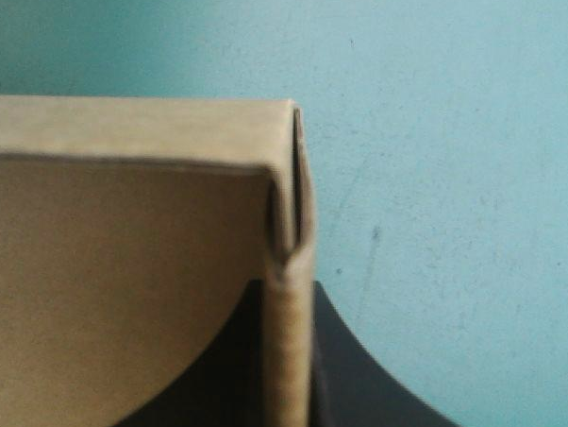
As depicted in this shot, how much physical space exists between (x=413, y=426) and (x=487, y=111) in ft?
1.080

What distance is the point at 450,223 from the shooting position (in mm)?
339

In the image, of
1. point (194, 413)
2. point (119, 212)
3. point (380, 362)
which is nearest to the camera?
point (194, 413)

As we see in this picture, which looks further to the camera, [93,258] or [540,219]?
[540,219]

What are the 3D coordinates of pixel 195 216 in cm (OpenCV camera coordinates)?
(-2.8, 0.1, 15.0)

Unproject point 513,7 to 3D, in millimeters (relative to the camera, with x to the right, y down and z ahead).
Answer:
(175, -157, 353)

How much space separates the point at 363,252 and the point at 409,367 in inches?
3.31

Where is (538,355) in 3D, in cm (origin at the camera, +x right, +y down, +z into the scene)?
(17.8, 9.9, 33.6)

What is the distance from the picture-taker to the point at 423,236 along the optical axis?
33.8 cm

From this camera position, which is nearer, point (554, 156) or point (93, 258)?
point (93, 258)

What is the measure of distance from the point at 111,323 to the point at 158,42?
0.798 ft

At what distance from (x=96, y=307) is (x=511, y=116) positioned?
316mm

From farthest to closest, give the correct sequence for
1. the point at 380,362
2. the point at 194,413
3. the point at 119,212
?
1. the point at 380,362
2. the point at 119,212
3. the point at 194,413

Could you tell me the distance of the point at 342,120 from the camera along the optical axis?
341 millimetres

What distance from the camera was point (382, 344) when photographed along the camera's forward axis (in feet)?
1.088

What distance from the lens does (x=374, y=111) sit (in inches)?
13.47

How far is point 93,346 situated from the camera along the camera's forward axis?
16.2 cm

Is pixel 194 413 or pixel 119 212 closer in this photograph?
pixel 194 413

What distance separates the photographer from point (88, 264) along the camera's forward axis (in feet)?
0.507

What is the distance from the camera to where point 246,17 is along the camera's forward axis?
13.44 inches

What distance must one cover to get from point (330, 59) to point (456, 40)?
3.78 inches

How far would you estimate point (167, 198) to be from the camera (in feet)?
0.487

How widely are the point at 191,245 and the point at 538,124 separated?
0.993ft
